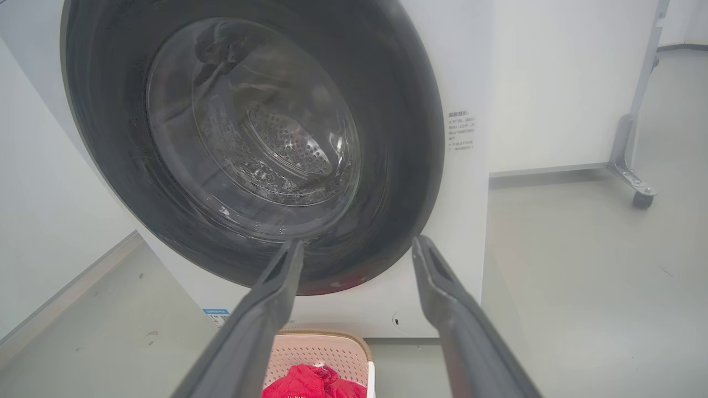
Query: Range to the surface at (548, 111), in centimetres?
Result: It's roughly 71 centimeters from the lens.
Query: I'd like the distance from the camera to the surface at (151, 149). [centimetres]
Result: Looks like 35 centimeters.
Query: In terms of depth, which comes first from the camera: the surface at (67, 128) or the surface at (380, 337)?
Result: Closer: the surface at (67, 128)
Query: Could you estimate how far the surface at (632, 168) is from the camera, in centimetres?
Result: Roughly 70 centimeters.
Query: hey which is further back, the surface at (646, 344) or the surface at (551, 200)
Result: The surface at (551, 200), it's more distant.
